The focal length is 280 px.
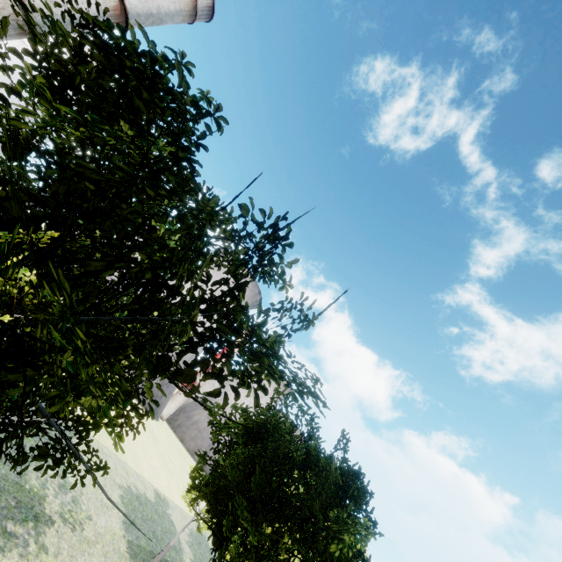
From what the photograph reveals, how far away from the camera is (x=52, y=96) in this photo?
3.70 metres

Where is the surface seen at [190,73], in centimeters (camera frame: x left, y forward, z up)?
(111, 345, 255)

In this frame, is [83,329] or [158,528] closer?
[83,329]

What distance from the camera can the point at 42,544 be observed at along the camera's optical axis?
943 cm

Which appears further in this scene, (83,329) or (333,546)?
(333,546)

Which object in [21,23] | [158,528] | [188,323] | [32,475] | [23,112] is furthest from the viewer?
[21,23]

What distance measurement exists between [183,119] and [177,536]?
22436mm

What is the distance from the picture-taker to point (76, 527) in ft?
38.6

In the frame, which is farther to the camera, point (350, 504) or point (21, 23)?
point (21, 23)

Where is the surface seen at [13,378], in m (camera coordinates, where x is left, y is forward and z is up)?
(3.26, 3.42, -1.18)

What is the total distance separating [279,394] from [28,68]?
12236 millimetres

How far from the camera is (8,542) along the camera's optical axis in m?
8.31

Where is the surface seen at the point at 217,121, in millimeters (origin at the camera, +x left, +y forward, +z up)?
(621, 2742, 1555)

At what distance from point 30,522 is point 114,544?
229 inches

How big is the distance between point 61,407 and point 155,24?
179 ft

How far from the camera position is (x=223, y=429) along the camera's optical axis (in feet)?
39.8

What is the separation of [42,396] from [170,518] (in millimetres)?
29433

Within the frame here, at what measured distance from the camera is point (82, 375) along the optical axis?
8.13 feet

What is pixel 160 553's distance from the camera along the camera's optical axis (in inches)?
637

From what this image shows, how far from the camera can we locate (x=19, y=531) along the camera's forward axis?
8.96 metres

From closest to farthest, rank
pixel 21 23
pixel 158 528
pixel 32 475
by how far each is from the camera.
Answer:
pixel 32 475, pixel 158 528, pixel 21 23

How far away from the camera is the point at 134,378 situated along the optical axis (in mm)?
4188

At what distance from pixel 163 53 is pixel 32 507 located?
15.0 metres
